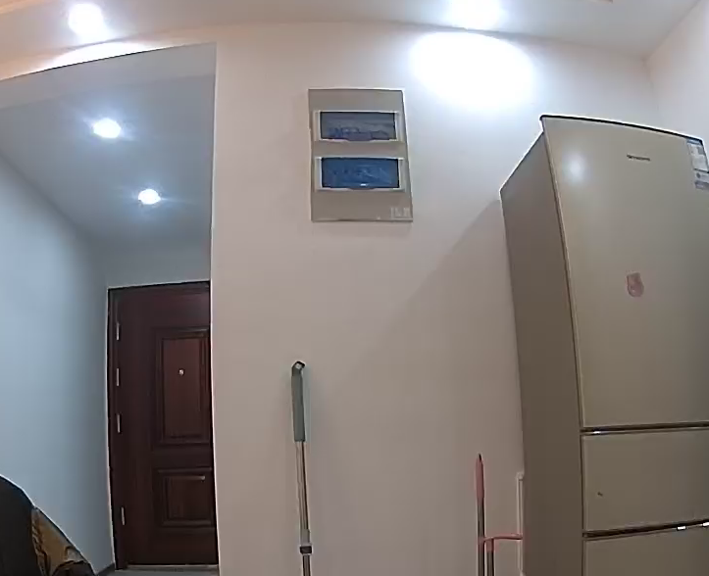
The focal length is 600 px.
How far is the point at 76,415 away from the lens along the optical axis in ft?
12.080

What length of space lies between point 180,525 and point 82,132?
2856 millimetres

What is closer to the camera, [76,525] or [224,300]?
[224,300]

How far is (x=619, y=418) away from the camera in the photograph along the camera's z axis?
1.340m

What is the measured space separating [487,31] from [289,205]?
1.084m

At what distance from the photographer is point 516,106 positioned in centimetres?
211.7

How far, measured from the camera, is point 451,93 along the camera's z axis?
6.911 ft

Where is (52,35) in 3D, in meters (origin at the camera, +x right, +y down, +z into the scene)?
(-1.108, -1.049, 1.982)

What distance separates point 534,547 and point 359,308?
0.903 meters

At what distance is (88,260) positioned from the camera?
4.145 metres

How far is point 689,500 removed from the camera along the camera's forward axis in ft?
4.259

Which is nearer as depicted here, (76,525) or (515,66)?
(515,66)

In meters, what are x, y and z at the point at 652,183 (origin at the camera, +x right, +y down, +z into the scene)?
(0.803, -0.327, 1.501)

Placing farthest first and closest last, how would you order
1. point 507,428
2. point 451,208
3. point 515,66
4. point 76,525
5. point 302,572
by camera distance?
1. point 76,525
2. point 515,66
3. point 451,208
4. point 507,428
5. point 302,572

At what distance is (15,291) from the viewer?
9.538 feet

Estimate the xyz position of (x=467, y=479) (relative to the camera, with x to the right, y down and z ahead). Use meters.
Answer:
(0.349, 0.572, 1.746)

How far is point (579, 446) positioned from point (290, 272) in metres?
1.008

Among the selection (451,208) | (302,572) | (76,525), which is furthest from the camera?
(76,525)

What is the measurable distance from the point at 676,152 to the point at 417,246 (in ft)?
2.850

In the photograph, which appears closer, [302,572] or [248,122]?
[302,572]

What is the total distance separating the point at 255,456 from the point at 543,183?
1143 millimetres

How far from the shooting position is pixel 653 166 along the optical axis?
151.6cm

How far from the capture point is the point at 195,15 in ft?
6.696
